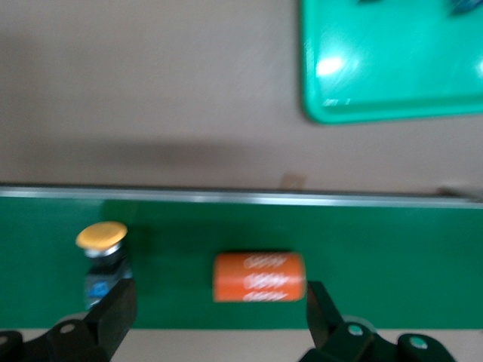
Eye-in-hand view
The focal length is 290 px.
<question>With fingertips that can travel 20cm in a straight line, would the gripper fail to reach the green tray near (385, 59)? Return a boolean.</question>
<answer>True</answer>
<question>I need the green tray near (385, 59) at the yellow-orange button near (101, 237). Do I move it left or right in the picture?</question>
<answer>left</answer>
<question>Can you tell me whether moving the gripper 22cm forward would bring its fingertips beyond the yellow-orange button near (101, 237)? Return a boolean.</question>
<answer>True</answer>
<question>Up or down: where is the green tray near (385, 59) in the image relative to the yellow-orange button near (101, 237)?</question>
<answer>up</answer>
